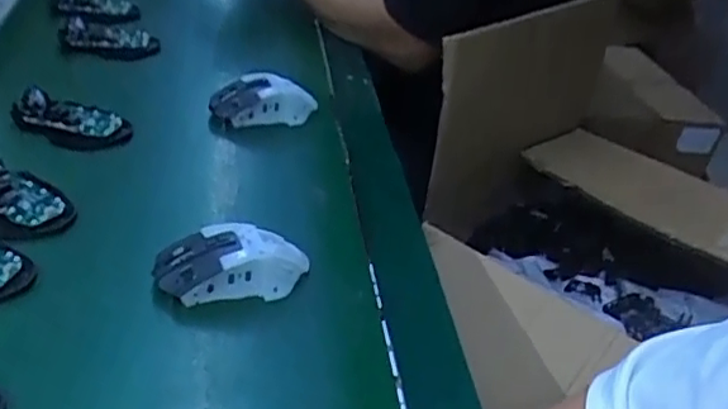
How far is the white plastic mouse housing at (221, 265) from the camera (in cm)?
53.3
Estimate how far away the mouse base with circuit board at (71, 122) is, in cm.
69.5
